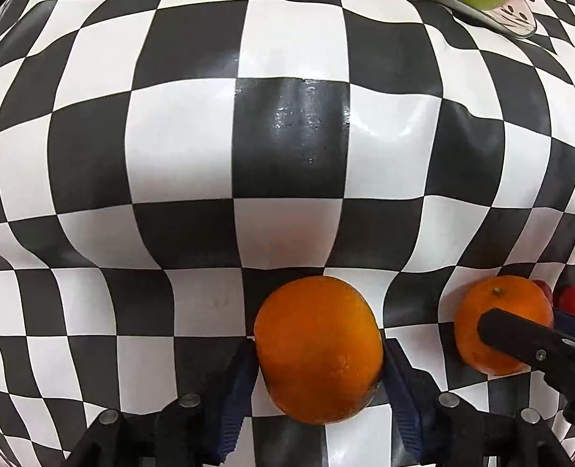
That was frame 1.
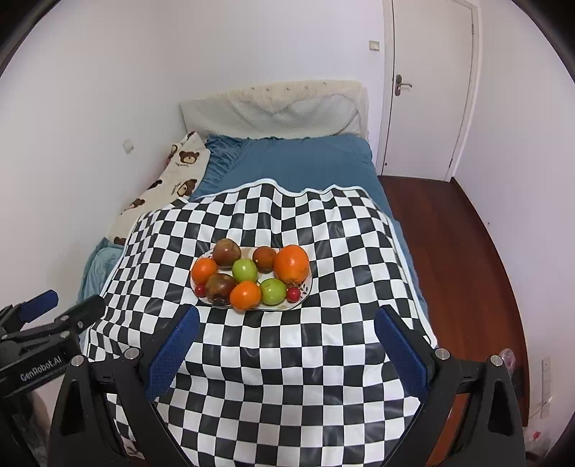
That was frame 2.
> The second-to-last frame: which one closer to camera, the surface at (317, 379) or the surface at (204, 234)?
surface at (317, 379)
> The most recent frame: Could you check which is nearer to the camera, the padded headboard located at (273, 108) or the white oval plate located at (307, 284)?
white oval plate
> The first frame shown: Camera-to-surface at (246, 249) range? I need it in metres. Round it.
0.13
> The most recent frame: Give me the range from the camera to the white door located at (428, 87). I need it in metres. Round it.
1.31
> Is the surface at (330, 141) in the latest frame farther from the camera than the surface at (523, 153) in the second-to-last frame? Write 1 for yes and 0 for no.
1
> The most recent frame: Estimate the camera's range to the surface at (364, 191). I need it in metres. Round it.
0.67
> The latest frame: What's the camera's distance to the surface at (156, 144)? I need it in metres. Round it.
1.45
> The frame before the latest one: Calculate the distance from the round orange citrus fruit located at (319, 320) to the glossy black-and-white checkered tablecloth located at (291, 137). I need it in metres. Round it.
0.07
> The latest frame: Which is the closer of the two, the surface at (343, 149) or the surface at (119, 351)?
surface at (119, 351)
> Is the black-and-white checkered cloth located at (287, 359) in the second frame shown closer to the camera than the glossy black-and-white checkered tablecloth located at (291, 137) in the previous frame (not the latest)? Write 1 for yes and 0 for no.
0
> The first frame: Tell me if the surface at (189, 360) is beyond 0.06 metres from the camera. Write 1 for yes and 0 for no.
1
